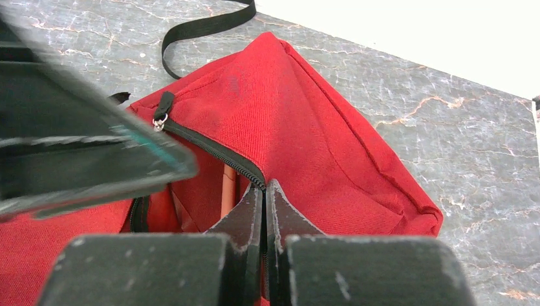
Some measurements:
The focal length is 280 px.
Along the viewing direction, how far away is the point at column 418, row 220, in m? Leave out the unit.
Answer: 0.325
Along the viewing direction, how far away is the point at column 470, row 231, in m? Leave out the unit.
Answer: 0.386
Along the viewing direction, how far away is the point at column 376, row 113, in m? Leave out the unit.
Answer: 0.432
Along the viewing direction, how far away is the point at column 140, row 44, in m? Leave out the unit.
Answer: 0.423
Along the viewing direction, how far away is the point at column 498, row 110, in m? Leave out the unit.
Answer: 0.462
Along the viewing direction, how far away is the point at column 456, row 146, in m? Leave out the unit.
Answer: 0.429
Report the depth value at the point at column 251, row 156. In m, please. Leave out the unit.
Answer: 0.165
